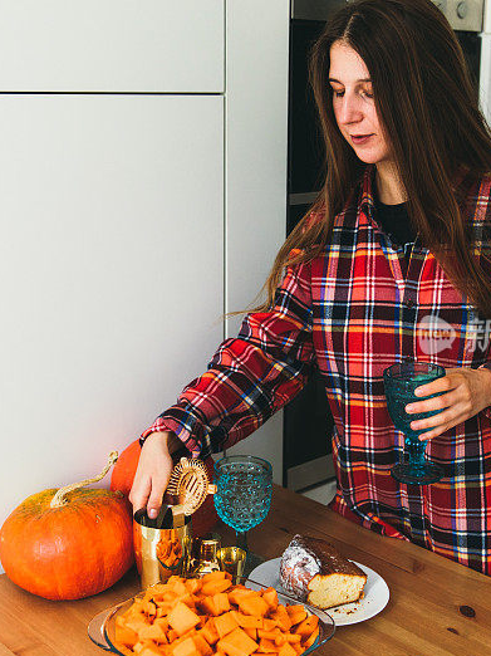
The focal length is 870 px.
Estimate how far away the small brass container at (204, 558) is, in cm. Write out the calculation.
Edge pixels: (205, 538), (205, 574)
Physical size ≈ 5.2 cm
Apparent size = 574 − 538 = 36 px
Depth = focal length × physical size / apparent size = 870 × 5.2 / 36 = 125.7 cm
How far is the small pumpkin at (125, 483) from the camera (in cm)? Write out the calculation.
Edge pixels: (115, 464), (218, 519)
Physical size ≈ 18.7 cm
Apparent size = √((218 − 115)² + (519 − 464)²) = 117 px
Depth = focal length × physical size / apparent size = 870 × 18.7 / 117 = 139.1 cm
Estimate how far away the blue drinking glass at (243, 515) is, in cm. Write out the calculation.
Edge pixels: (246, 455), (246, 574)
Physical size ≈ 17.2 cm
Apparent size = 574 − 455 = 119 px
Depth = focal length × physical size / apparent size = 870 × 17.2 / 119 = 125.7 cm
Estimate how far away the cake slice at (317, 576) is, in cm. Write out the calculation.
Edge pixels: (283, 553), (363, 595)
Physical size ≈ 12.3 cm
Apparent size = √((363 − 283)² + (595 − 553)²) = 90 px
Depth = focal length × physical size / apparent size = 870 × 12.3 / 90 = 118.9 cm
